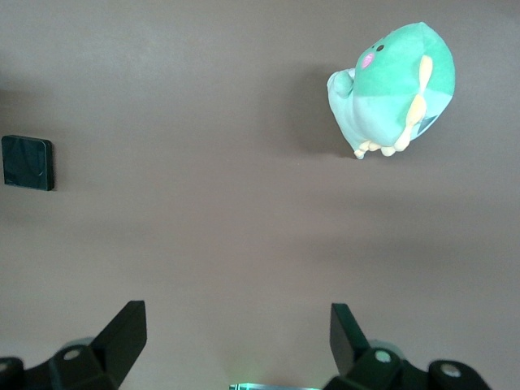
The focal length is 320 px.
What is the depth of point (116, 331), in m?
0.120
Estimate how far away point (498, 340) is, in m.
0.594
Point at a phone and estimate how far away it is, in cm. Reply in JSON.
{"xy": [28, 162], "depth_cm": 51.2}
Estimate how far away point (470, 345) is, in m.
0.599
